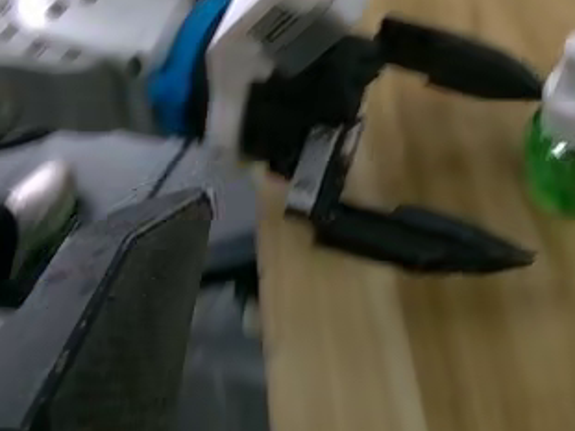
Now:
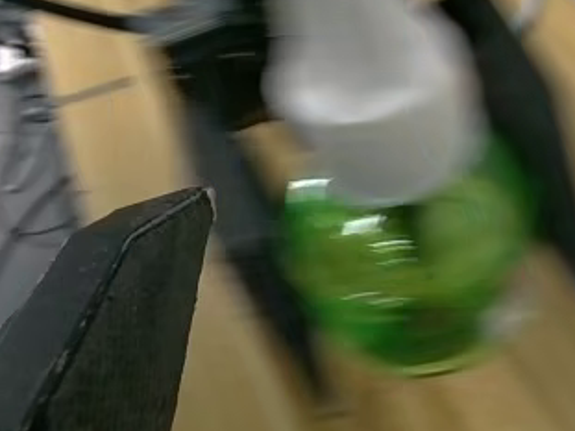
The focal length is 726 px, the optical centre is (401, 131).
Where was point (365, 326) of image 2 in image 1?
moved
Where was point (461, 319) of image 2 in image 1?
moved
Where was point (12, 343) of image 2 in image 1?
on the gripper
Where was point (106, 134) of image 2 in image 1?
hidden
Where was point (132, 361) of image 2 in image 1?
on the gripper
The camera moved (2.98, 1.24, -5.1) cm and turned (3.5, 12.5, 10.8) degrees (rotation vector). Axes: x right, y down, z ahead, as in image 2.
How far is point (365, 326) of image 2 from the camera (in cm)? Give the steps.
In image 1: it moved, so can't triangulate
Estimated depth ≈ 12.8 cm
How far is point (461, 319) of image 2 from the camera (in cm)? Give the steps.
In image 1: it moved, so can't triangulate
Estimated depth ≈ 12.9 cm
